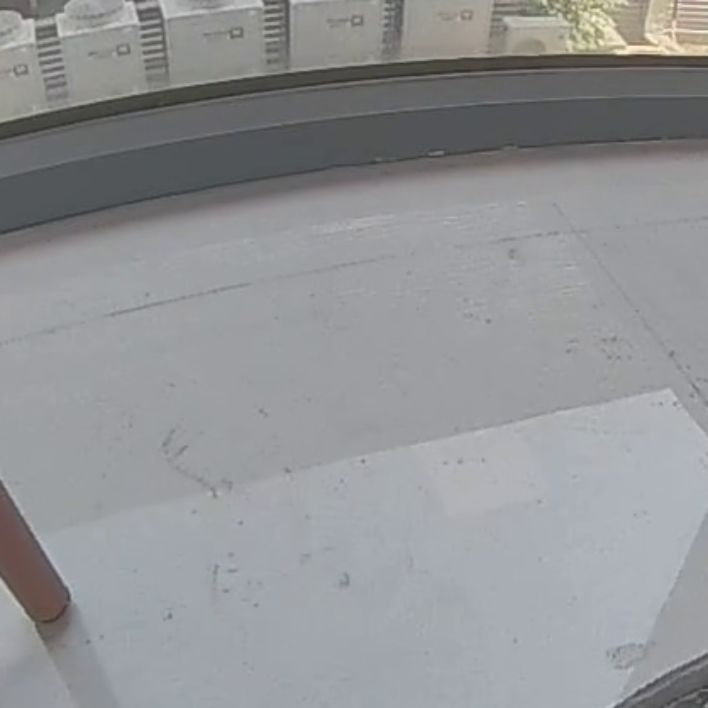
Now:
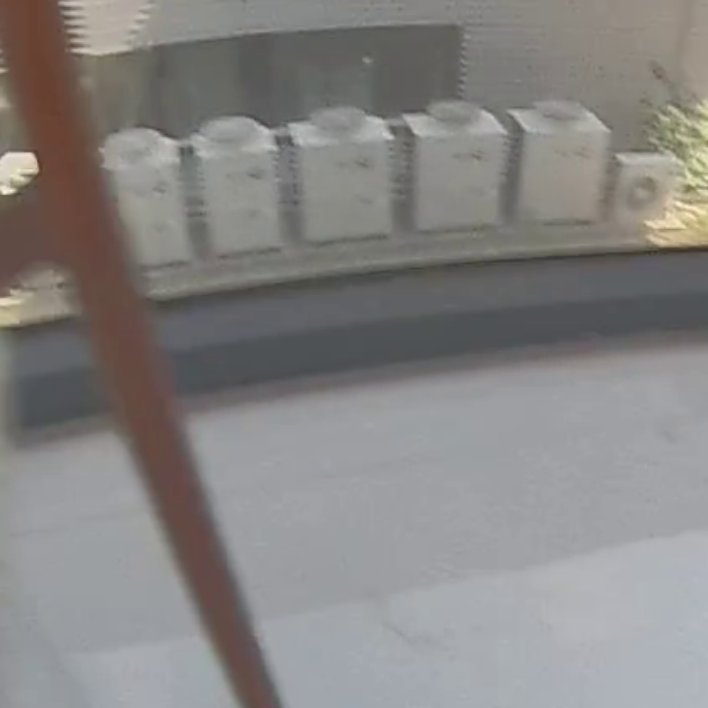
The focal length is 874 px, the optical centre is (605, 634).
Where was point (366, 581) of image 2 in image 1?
[185, 439]
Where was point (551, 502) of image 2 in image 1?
[398, 341]
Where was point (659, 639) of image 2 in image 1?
[522, 486]
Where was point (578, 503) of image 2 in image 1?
[429, 342]
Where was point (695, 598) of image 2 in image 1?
[563, 440]
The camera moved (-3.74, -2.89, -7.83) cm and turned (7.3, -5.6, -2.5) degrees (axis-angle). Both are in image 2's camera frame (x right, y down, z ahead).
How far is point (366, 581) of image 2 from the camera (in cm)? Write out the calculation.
In image 1: (185, 439)
Lens distortion: too large to triangulate
Depth ≈ 65.2 cm
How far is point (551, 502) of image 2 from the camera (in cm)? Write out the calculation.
In image 1: (398, 341)
Lens distortion: too large to triangulate
Depth ≈ 72.8 cm
